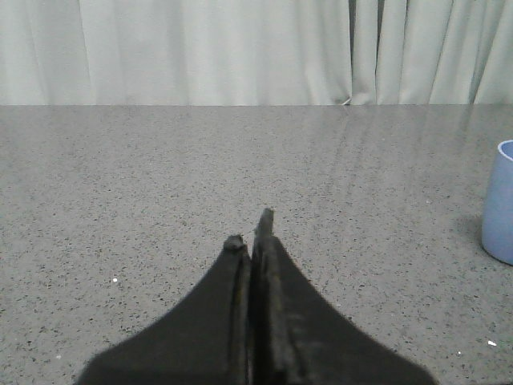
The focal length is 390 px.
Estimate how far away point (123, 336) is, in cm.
29.6
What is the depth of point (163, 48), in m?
0.75
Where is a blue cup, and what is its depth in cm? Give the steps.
Pixel: (498, 214)
Opposite edges: (497, 153), (497, 258)
Span in pixels = 258 - 153 = 105 px
True span ≈ 10.2 cm
Depth = focal length × true span / span in pixels = 390 × 10.2 / 105 = 37.9 cm
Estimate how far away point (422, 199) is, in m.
0.49
